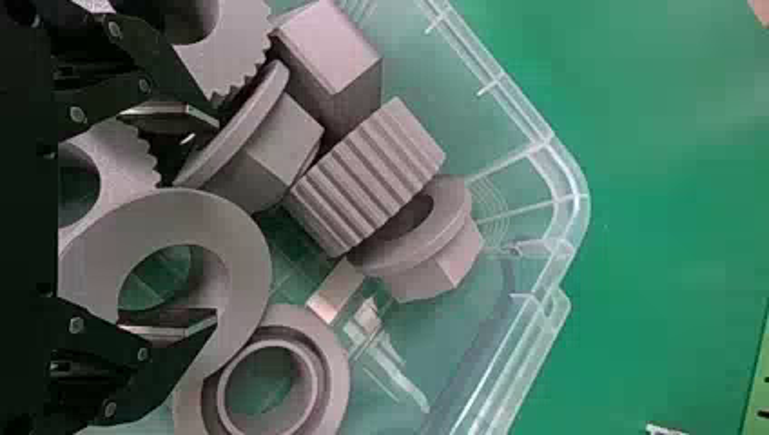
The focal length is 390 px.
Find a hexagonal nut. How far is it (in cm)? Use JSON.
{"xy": [272, 158], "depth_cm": 22.0}
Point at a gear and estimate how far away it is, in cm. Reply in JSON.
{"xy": [107, 149], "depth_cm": 20.1}
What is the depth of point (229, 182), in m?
0.221
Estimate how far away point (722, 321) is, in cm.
51.8
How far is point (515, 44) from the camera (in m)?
0.463
